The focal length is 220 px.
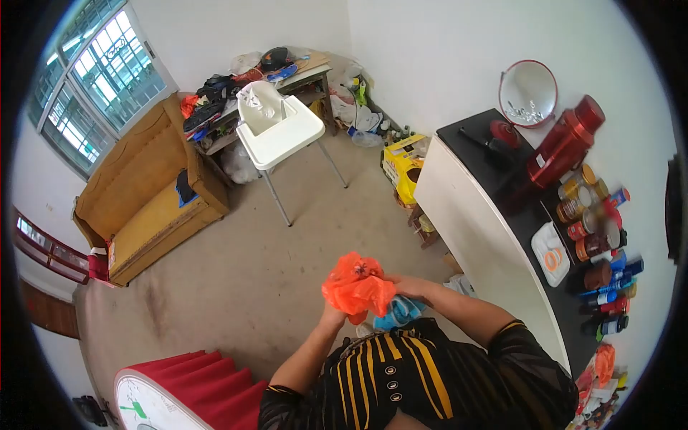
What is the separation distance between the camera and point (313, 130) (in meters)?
0.981

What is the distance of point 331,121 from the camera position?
1.654m

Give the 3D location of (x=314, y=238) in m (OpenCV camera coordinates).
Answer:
(-0.234, 0.194, 1.480)

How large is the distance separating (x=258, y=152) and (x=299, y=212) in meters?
0.708

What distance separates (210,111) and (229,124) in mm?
201

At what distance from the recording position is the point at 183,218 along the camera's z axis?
127.6 centimetres

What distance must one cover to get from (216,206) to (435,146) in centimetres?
144.1

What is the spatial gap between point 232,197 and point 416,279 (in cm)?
165.3

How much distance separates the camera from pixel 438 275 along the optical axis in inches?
49.59

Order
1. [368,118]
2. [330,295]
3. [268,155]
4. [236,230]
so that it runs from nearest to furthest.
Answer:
[330,295], [268,155], [236,230], [368,118]

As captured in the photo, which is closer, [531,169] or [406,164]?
[531,169]

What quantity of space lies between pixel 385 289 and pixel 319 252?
1117 mm

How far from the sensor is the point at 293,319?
126.4 centimetres

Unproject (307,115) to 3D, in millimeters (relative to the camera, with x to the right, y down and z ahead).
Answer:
(-213, -489, 1046)

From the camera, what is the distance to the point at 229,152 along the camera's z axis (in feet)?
5.042

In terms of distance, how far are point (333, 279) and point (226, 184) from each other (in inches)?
61.17

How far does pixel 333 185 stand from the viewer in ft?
5.381

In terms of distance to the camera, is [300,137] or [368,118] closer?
[300,137]

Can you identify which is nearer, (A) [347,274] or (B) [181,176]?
(A) [347,274]

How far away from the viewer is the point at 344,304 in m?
0.360

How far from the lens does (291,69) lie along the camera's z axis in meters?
1.212

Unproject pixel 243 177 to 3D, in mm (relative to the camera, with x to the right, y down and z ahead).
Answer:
(-813, -255, 1561)

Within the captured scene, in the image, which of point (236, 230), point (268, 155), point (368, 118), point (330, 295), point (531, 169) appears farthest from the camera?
point (368, 118)
